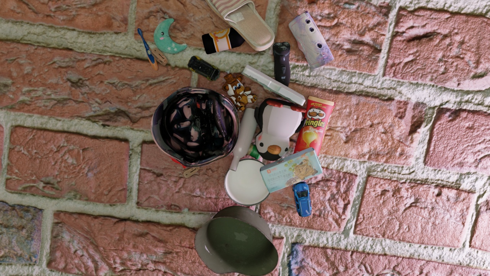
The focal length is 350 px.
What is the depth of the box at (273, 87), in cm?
104.3
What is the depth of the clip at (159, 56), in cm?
107.3
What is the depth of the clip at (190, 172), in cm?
113.5
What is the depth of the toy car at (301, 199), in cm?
115.3
